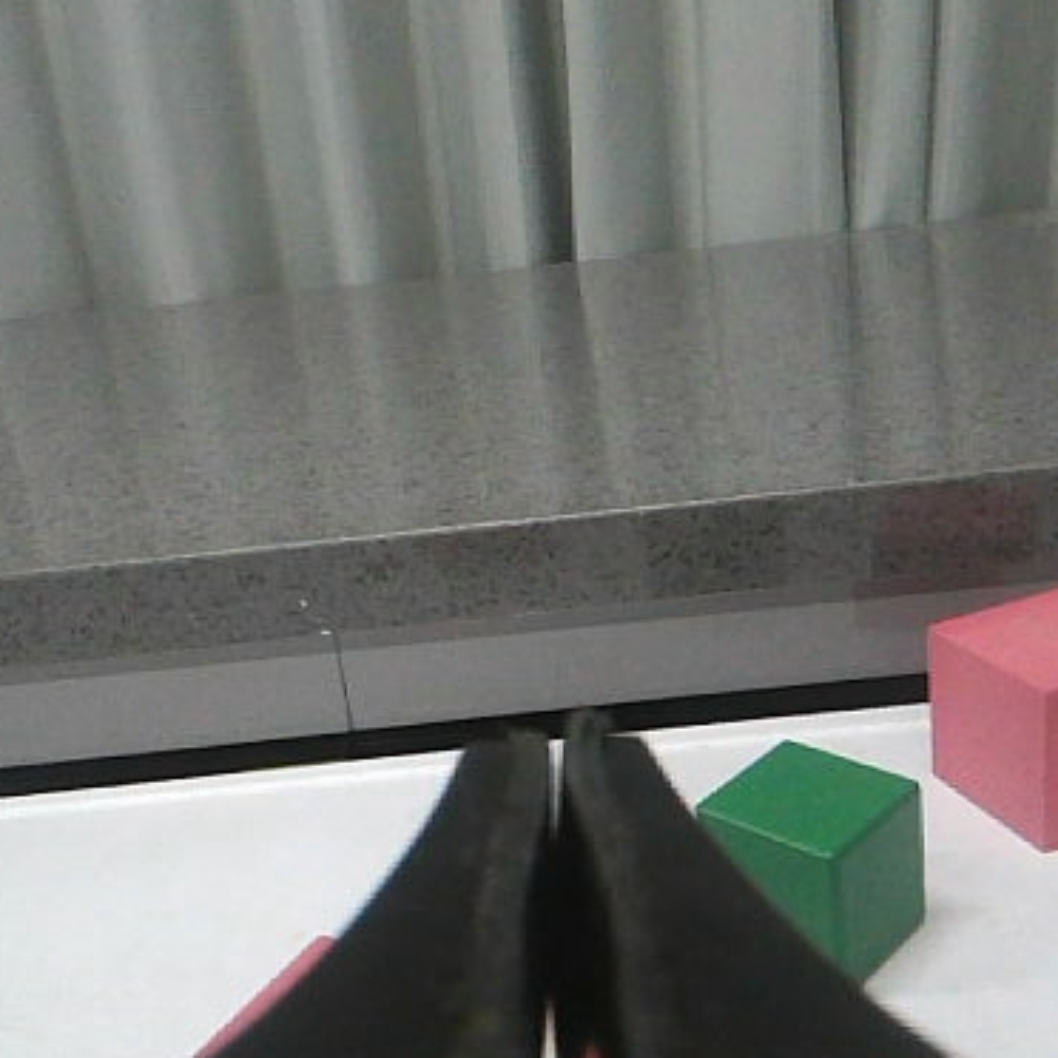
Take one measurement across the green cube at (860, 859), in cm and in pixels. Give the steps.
Real size: about 6.9 cm
Edges: (762, 756), (921, 923)
Size in the image = sqrt((921 - 762)^2 + (923 - 756)^2) = 231 px
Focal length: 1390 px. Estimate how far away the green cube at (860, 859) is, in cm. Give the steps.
Distance = focal length * real size / size in the image = 1390 * 6.9 / 231 = 41.5 cm
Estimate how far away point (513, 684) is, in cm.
57.1
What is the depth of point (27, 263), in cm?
115.5
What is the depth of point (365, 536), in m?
0.54
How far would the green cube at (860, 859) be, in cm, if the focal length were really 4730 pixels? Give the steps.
Distance = focal length * real size / size in the image = 4730 * 6.9 / 231 = 141.3 cm
